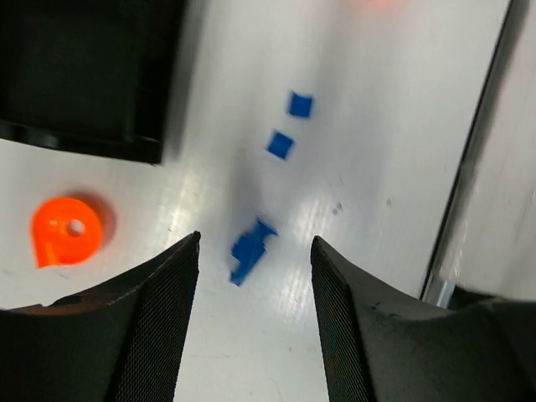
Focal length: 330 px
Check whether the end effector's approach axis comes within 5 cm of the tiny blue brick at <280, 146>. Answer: Yes.
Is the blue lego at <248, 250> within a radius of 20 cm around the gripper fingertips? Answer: Yes.
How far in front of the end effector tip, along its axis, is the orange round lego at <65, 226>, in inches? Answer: 1.9 in.
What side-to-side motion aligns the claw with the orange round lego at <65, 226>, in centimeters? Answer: Left: 13.6 cm.
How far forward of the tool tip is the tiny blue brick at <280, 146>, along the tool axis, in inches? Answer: 4.0 in.
